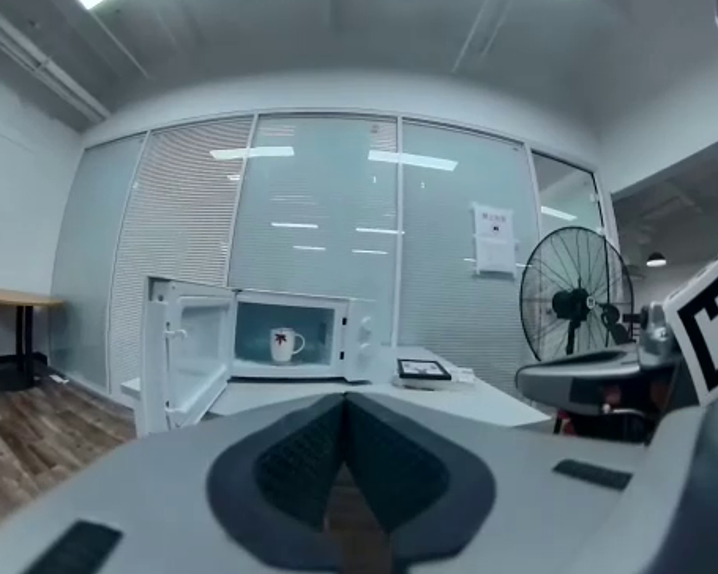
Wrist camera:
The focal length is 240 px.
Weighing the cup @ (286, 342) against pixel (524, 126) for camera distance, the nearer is the cup @ (286, 342).
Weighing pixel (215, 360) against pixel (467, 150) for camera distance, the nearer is pixel (215, 360).
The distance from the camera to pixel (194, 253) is 1.39 meters.
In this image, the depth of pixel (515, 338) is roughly 1.49 meters.
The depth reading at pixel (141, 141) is 1.43 meters.
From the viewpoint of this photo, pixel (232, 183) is 1.44 meters away.
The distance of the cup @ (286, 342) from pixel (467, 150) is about 1.82 meters.
